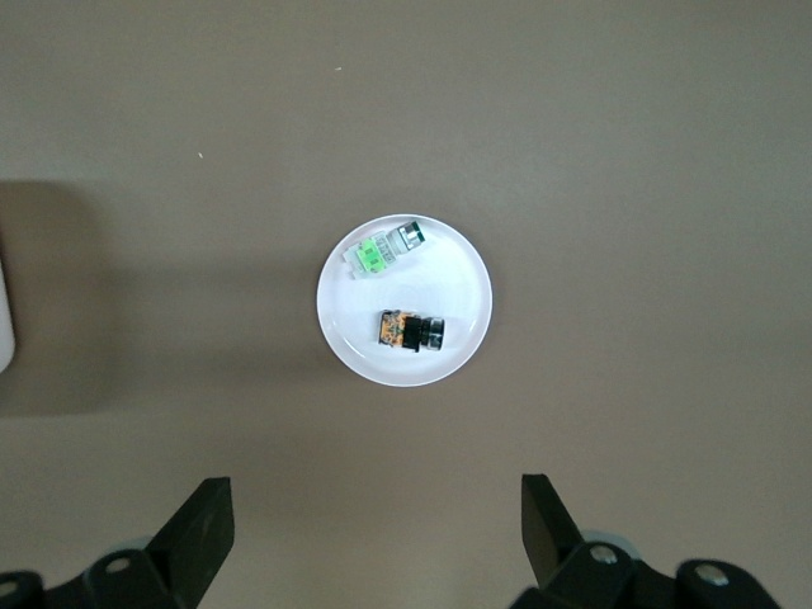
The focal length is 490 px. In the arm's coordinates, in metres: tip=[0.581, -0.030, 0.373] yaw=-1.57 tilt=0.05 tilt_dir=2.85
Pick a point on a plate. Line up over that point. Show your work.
Plate: pixel (440, 279)
Where the gripper would land: (400, 305)
Gap right in the image ≈ 0.044 m
Gap up in the image ≈ 0.027 m
Image right, in the arm's axes = (cos(yaw), sin(yaw)) = (cos(-1.57), sin(-1.57)) = (0.001, -1.000)
Image up, in the arm's axes = (-sin(yaw), cos(yaw)) = (1.000, 0.001)
Move = gap right * image right + gap up * image up = 0.044 * (0.001, -1.000) + 0.027 * (1.000, 0.001) = (0.027, -0.044) m
Target = tip + move = (0.581, -0.030) + (0.027, -0.044) = (0.608, -0.074) m
Distance to move = sqrt(0.027^2 + (-0.044)^2) = 0.052 m
Already lined up (within 0.02 m)? 0.052 >= 0.02, so no
